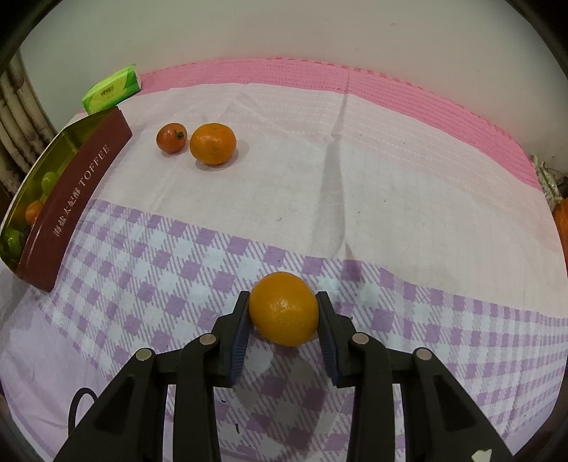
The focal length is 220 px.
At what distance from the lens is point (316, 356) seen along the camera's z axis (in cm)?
11.0

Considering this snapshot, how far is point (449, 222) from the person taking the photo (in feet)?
0.500

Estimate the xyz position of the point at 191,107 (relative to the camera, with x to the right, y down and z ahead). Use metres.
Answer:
(-0.122, -0.179, 0.237)

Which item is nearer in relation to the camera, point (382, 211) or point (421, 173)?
point (382, 211)

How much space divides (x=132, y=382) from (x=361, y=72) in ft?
1.568

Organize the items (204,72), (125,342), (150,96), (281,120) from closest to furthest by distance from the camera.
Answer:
1. (125,342)
2. (281,120)
3. (150,96)
4. (204,72)

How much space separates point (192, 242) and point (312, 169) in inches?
4.41

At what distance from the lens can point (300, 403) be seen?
0.320ft

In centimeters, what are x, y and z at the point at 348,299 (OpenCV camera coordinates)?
(3.8, 3.4, 11.9)

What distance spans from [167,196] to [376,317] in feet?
0.595

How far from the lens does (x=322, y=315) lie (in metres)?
0.097

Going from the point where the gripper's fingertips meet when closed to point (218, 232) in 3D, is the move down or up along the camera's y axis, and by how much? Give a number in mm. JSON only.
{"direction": "up", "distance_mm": 42}

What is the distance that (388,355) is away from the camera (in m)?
0.065

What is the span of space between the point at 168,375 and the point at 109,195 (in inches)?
7.77

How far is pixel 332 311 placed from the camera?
0.098m

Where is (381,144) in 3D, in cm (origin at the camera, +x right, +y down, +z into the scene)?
(10.2, -10.0, 19.4)

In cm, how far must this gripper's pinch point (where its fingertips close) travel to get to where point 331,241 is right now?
4.8

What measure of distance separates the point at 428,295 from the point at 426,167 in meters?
0.136

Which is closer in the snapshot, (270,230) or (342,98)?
(270,230)

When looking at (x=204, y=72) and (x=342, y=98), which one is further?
(x=204, y=72)

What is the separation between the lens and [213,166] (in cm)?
18.0

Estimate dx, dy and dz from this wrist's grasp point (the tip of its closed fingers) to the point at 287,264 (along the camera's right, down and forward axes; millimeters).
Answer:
(2, -21, 9)

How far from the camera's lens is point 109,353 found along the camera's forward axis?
0.105 meters

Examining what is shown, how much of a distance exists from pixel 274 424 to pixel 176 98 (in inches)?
15.65

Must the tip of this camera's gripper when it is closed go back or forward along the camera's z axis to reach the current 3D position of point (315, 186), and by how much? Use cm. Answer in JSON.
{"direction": "forward", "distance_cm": 3.8}

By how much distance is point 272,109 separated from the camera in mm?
222

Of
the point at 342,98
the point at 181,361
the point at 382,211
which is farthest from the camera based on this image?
the point at 342,98
